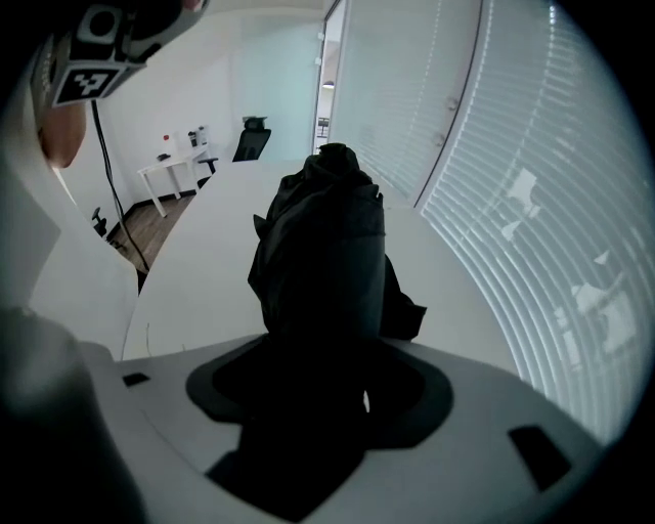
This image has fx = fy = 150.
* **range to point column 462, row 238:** 299 millimeters
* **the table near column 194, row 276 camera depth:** 184 millimeters
